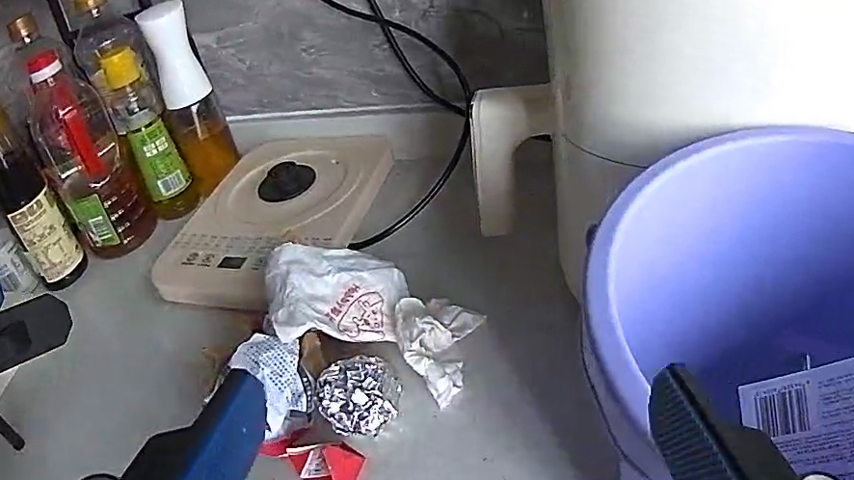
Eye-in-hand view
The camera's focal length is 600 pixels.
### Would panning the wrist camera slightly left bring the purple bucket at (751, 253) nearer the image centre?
No

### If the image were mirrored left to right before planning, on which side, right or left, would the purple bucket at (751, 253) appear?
Left

